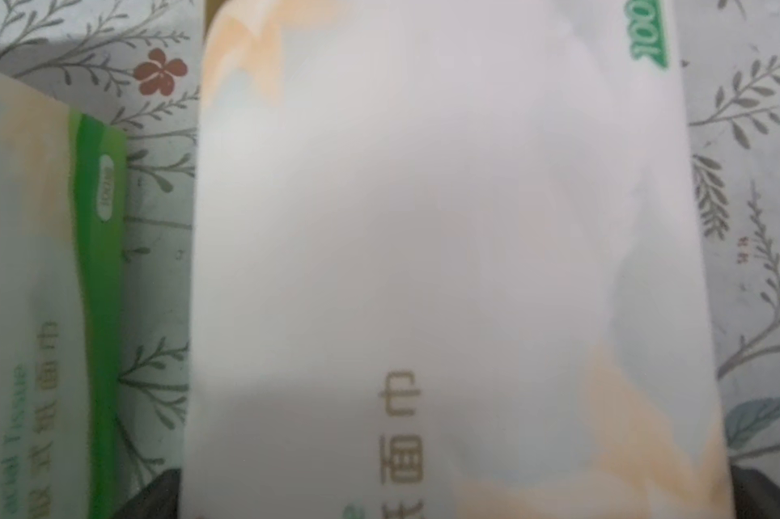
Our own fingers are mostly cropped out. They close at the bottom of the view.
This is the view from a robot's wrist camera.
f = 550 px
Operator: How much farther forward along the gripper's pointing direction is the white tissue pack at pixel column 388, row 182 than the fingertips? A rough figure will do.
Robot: 2 cm.
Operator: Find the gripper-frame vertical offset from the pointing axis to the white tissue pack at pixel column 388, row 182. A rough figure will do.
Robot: Up 5 cm.
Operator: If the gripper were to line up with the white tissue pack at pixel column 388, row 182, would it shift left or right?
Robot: left
